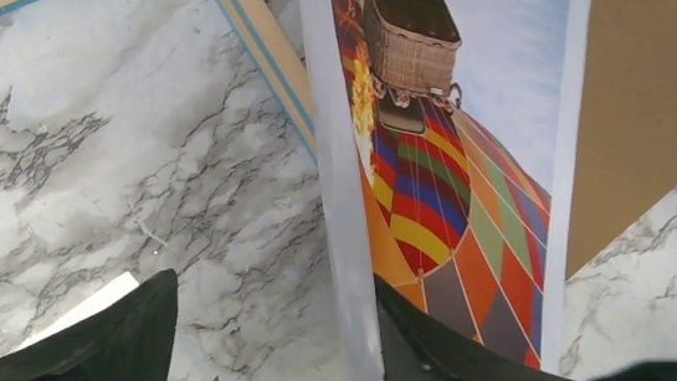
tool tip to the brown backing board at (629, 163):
34.6 centimetres
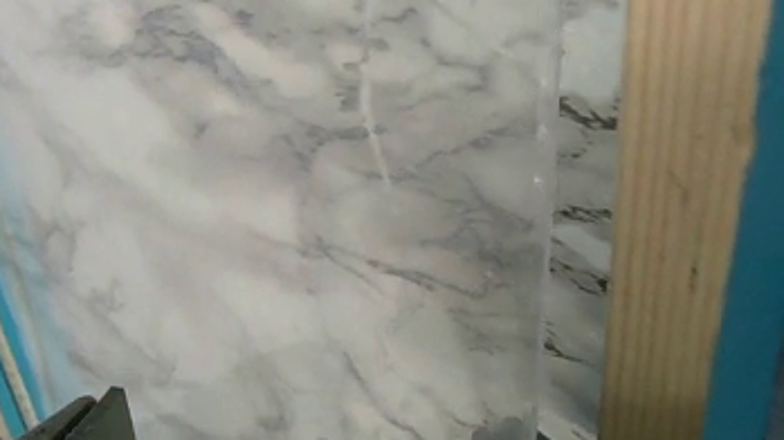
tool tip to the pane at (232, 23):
8.2 centimetres
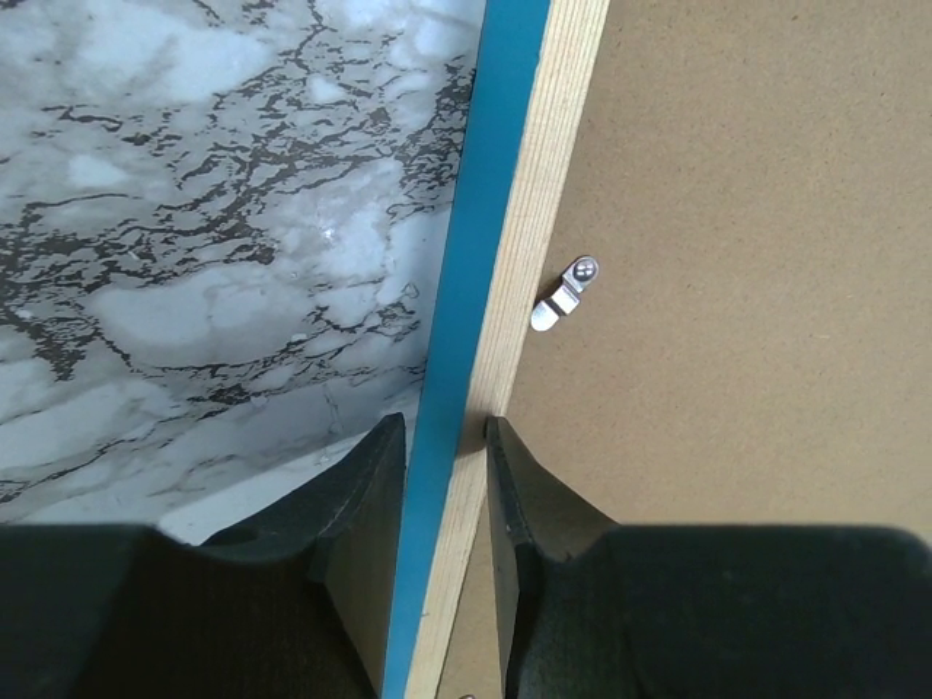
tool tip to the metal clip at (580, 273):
5.9 centimetres
